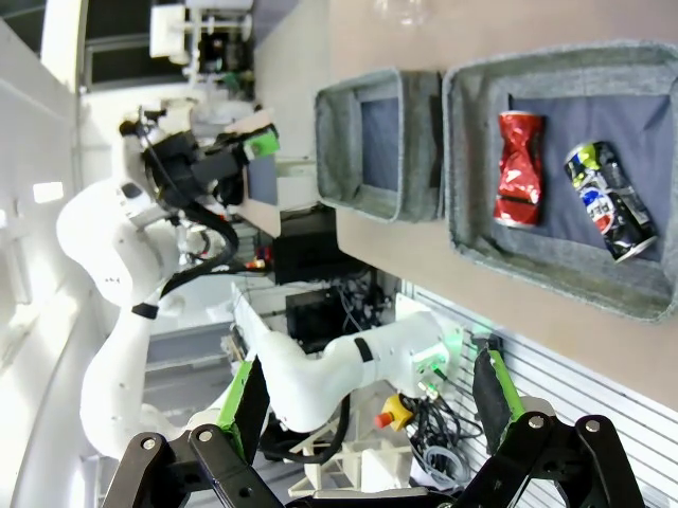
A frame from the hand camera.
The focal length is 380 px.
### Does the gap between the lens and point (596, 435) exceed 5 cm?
yes

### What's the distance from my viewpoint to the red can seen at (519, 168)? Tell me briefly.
Roughly 37.3 cm from the viewpoint.

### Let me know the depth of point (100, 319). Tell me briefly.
477.1 cm.

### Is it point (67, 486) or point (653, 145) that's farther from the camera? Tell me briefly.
point (67, 486)

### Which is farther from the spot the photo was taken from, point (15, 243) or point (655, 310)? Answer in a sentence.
That's point (15, 243).

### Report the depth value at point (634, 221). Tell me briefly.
26.3 cm.

